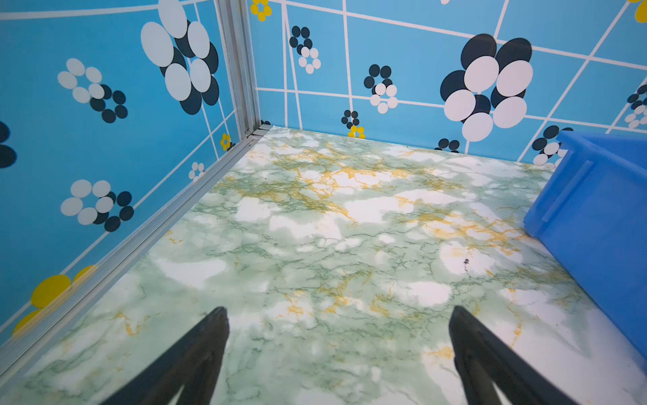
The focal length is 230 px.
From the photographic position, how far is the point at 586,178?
21.6cm

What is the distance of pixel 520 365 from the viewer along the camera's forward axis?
0.063m

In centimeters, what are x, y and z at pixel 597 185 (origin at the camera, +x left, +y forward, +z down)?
(-24.0, 20.8, -0.2)

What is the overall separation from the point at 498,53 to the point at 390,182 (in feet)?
0.938

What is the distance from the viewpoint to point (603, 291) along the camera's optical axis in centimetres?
20.5

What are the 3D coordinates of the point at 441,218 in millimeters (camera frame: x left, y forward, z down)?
(-133, 286, 36)

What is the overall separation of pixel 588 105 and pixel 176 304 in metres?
0.663

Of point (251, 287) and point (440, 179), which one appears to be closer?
point (251, 287)

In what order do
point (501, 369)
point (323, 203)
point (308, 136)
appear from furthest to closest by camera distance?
point (308, 136), point (323, 203), point (501, 369)

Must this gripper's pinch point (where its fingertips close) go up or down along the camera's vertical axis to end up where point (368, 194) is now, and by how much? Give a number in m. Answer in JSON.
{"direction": "up", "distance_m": 0.043}

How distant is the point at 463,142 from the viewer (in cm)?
46.5

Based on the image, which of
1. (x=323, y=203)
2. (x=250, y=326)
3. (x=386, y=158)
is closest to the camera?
(x=250, y=326)

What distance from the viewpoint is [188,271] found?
209mm

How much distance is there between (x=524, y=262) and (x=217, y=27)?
52.6 centimetres

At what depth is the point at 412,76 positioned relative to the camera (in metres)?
0.418

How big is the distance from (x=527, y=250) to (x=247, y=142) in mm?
458

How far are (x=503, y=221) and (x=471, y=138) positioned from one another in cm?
22.3

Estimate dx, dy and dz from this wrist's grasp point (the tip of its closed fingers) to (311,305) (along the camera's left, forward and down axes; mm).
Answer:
(20, 100, 43)

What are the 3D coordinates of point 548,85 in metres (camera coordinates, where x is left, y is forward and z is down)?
(-0.373, 0.398, -0.168)

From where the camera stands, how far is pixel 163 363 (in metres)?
0.065

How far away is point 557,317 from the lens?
200 mm

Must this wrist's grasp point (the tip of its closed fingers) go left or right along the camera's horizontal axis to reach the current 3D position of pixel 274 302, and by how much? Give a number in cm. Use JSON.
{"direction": "left", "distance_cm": 5.2}

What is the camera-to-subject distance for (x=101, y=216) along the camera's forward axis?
0.248m

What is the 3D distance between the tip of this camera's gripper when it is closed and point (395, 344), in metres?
0.113

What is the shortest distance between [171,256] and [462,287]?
0.921 ft

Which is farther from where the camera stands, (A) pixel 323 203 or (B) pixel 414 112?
(B) pixel 414 112

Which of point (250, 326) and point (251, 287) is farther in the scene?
point (251, 287)
